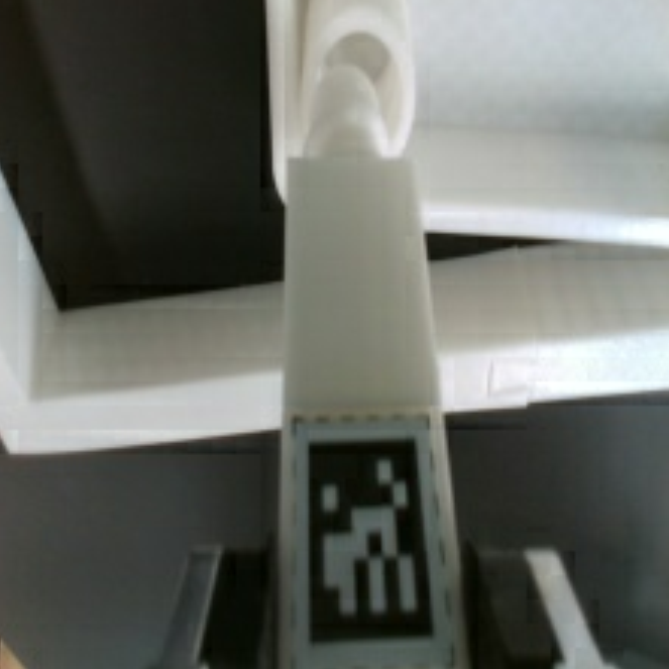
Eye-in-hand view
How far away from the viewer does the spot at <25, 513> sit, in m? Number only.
0.285
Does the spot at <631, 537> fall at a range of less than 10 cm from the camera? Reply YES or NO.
NO
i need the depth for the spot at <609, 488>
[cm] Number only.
26.6
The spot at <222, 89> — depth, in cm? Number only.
17.1
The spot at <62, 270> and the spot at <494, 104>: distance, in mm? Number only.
180
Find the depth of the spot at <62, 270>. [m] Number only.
0.207
